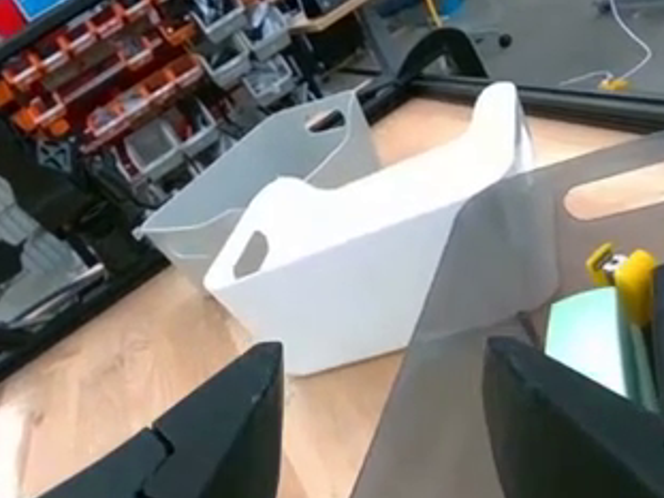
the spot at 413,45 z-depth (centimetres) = 76.2
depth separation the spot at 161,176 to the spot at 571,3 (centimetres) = 126.7
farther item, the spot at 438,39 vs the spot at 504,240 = spot at 438,39
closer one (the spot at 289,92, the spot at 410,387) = spot at 410,387
